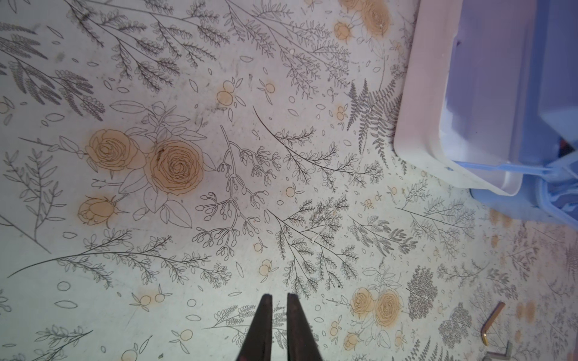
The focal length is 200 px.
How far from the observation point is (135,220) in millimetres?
144

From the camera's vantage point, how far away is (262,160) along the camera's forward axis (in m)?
0.179

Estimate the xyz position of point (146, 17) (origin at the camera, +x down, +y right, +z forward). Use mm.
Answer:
(-118, -98, 148)

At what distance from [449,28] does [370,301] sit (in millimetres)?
271

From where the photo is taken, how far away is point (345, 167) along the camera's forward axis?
21.1 cm

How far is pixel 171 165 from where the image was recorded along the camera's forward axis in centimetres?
15.3

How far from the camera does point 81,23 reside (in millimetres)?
135

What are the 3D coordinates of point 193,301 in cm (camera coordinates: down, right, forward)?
(8.2, -6.8, 15.7)

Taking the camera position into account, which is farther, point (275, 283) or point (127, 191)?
point (275, 283)

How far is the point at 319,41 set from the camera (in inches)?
7.97

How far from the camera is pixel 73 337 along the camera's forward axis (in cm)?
13.1

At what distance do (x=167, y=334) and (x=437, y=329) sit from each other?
1.044 feet

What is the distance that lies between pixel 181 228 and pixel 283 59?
0.542ft

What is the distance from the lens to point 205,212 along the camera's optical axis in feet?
0.528

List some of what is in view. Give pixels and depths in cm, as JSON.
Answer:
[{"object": "white lid", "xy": [419, 125], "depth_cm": 20.3}]

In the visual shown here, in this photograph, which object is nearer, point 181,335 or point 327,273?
point 181,335

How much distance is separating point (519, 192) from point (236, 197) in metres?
0.336

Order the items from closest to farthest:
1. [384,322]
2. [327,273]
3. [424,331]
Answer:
[327,273]
[384,322]
[424,331]
